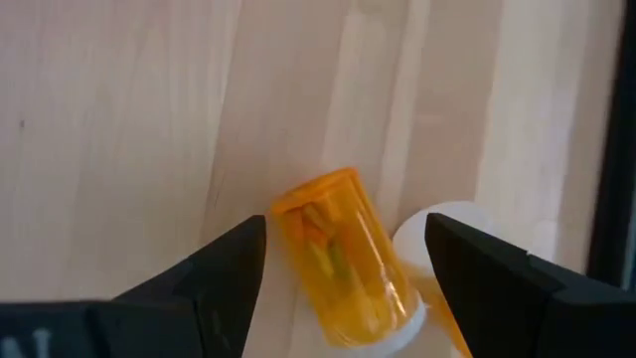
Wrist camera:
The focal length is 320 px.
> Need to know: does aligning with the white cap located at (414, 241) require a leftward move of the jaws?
no
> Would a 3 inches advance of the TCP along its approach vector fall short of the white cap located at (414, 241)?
no
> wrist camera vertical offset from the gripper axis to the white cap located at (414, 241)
down by 1.1 inches
